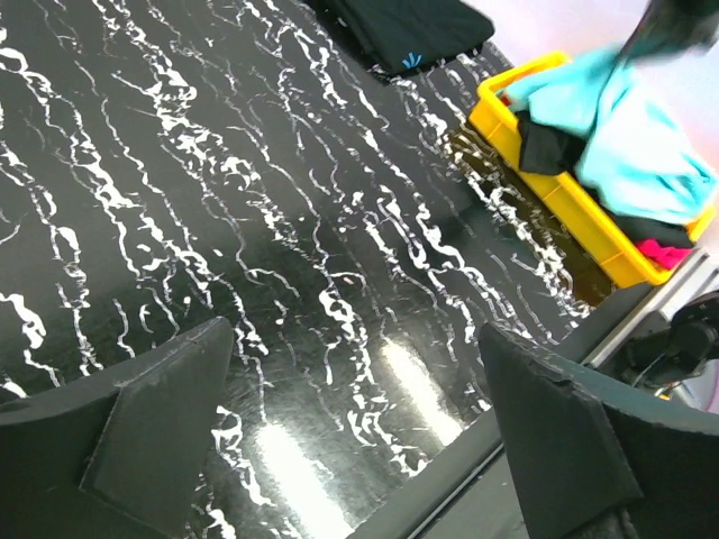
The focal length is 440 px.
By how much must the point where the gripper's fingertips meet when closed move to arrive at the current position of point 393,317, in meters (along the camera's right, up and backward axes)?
(0.038, -0.029, -0.335)

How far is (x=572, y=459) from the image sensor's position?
87 millimetres

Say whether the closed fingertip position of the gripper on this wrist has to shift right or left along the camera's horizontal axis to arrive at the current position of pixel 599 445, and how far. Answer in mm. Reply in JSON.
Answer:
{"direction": "right", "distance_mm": 44}

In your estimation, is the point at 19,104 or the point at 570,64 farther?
the point at 570,64

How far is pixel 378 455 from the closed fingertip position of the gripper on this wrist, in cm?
30.8

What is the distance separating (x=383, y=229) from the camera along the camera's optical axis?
53.2 centimetres

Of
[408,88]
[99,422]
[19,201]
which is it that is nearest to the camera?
[99,422]

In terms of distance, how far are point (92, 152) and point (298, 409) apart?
0.336 meters

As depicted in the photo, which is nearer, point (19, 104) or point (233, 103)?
point (19, 104)

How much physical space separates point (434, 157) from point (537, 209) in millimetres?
174

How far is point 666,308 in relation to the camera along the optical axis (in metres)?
0.650

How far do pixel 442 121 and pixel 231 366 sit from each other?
0.469 m

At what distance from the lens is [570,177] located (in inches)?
23.51

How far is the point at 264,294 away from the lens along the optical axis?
0.445m

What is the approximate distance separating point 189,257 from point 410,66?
45.6 centimetres

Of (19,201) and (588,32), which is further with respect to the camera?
(588,32)

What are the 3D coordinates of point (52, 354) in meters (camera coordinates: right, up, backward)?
(-0.257, -0.067, -0.360)

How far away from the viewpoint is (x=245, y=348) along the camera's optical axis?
0.416m

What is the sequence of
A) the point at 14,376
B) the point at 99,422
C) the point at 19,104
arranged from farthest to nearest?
1. the point at 19,104
2. the point at 14,376
3. the point at 99,422

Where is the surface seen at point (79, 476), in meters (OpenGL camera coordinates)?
(-0.046, -0.033, -0.071)

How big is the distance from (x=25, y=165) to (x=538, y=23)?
0.822 meters

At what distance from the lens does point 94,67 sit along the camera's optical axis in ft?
1.612

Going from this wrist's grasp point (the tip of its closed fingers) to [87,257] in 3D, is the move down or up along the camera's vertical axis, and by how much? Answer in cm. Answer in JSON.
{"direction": "up", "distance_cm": 3.4}

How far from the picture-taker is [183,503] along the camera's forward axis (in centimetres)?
11.3

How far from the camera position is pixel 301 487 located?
381 millimetres

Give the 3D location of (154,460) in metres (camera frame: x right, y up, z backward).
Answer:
(-0.046, -0.042, -0.096)

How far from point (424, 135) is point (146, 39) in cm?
37.8
